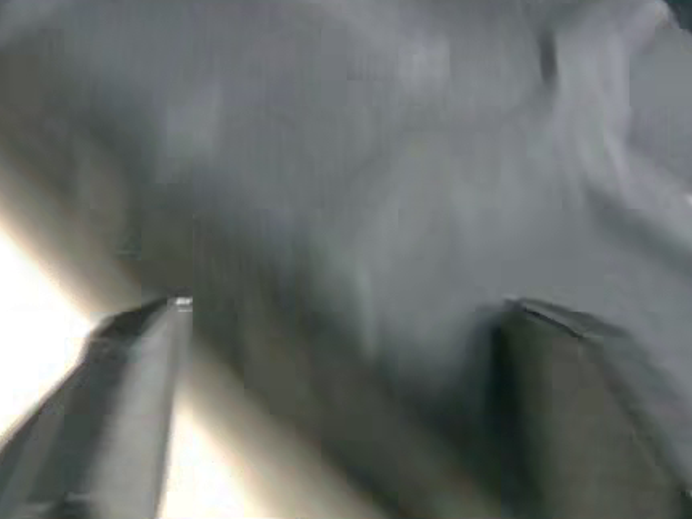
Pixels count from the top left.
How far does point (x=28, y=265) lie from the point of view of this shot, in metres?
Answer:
0.149m
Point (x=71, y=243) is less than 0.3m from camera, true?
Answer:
yes
